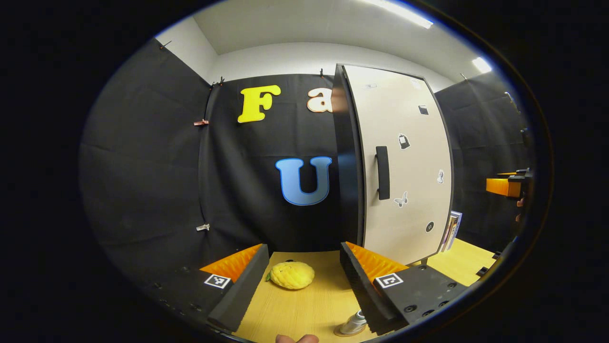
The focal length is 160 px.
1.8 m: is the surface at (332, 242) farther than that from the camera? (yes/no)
No.
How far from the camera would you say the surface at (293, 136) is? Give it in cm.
Approximately 83.7 cm.
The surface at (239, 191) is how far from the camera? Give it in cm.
Approximately 80.0 cm.
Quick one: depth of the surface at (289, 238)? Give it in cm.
Approximately 81.7 cm.
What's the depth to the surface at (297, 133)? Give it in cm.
Approximately 84.0 cm.
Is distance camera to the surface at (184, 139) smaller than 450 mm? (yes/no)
No.
